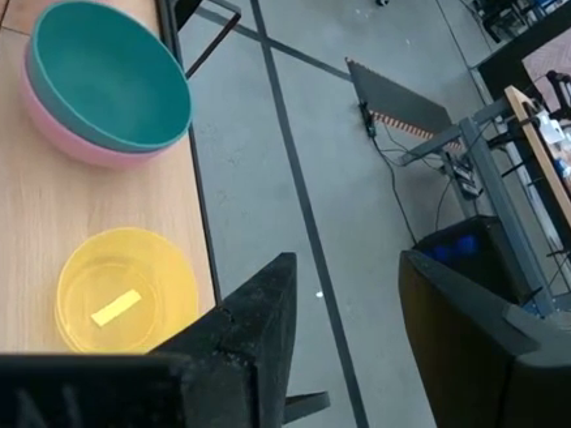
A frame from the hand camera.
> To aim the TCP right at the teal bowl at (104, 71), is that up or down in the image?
up
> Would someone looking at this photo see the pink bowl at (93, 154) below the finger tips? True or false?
false
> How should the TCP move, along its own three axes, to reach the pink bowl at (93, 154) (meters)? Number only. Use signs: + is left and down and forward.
(0.20, 0.04, 0.26)
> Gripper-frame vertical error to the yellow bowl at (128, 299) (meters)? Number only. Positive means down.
0.17
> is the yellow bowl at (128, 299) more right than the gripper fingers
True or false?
false
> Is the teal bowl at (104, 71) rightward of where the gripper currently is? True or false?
false
